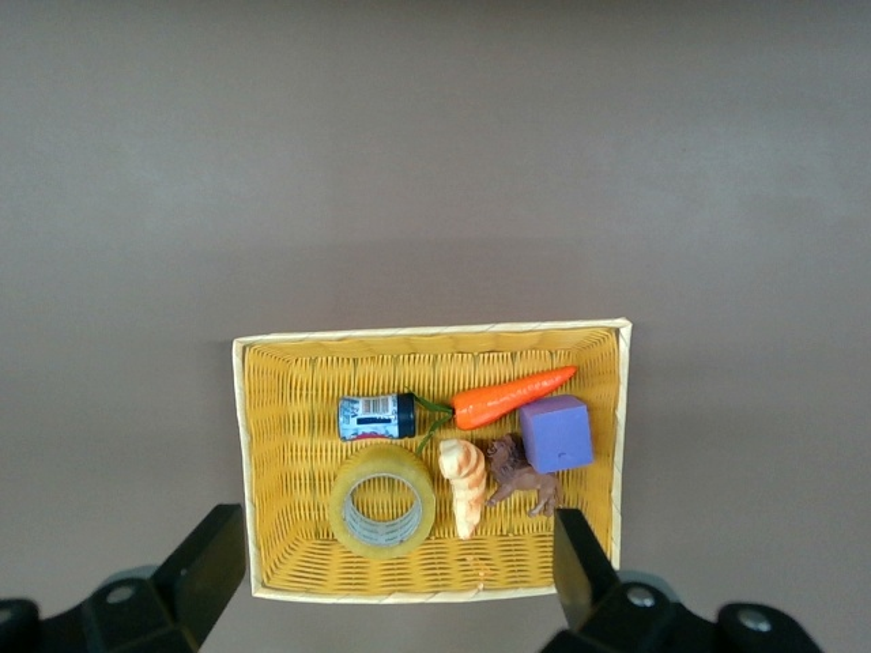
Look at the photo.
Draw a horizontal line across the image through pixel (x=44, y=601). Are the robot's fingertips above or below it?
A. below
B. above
B.
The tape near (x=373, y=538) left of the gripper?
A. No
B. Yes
B.
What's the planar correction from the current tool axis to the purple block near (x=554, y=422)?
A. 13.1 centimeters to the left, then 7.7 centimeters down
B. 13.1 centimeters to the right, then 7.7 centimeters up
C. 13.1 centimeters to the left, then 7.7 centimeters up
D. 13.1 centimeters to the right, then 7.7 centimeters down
D.
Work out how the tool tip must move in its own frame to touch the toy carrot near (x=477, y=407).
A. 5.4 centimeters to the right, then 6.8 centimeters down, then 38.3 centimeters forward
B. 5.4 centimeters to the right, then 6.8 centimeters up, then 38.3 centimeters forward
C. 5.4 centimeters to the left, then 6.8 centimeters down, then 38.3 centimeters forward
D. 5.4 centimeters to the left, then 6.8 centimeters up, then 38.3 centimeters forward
A.
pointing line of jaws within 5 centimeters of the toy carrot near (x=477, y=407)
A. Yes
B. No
B.
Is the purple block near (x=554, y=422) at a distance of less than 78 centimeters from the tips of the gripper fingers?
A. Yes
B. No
A.
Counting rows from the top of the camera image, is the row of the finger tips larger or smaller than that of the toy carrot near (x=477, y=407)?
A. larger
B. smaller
A.
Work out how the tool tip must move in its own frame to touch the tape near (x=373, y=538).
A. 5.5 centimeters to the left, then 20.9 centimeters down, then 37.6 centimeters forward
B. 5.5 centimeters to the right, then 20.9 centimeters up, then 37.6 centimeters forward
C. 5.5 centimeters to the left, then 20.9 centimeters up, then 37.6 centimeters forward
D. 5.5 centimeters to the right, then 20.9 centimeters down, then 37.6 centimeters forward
A.
